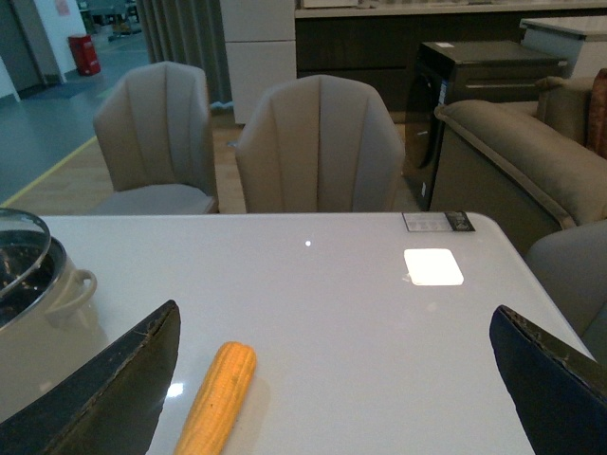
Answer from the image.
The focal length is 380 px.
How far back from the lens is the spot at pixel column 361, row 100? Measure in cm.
98.8 cm
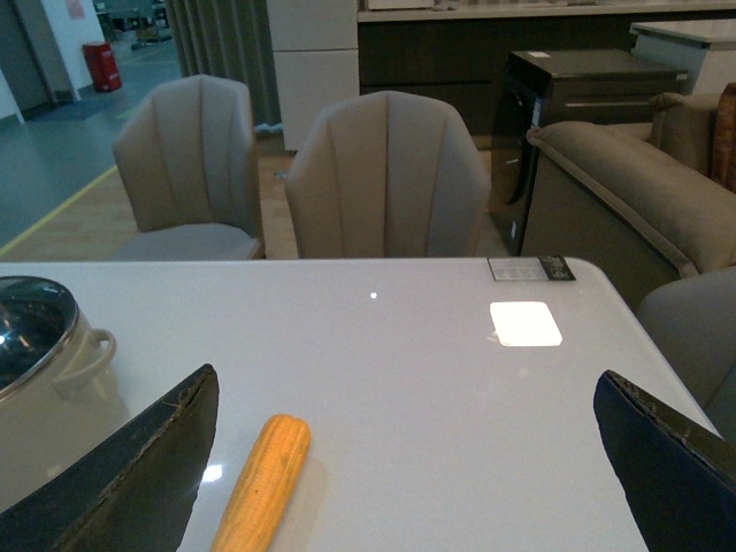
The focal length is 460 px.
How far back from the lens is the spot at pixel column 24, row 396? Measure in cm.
38.2 cm
